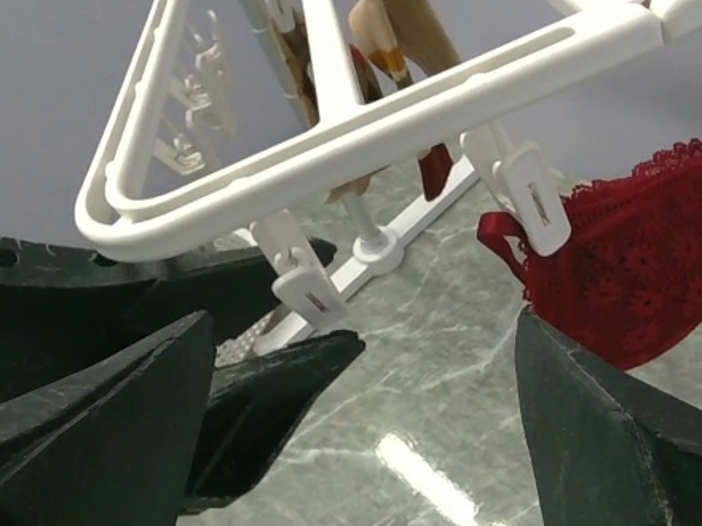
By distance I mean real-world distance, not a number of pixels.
Straight-line distance, point (102, 381) to point (160, 215): 10.0 cm.
The camera is separated from point (536, 123) by 74.0 cm.
Seen from the camera, point (160, 215) lies at a depth of 19.3 cm.
In camera coordinates, point (364, 255) has a depth of 74.6 cm.
From where the picture was taken, point (675, 512) is about 6.5 cm away.
Between point (102, 381) and point (166, 485), the one lying at greater depth is point (166, 485).
The distance from the camera to point (142, 223) is 18.6 cm.
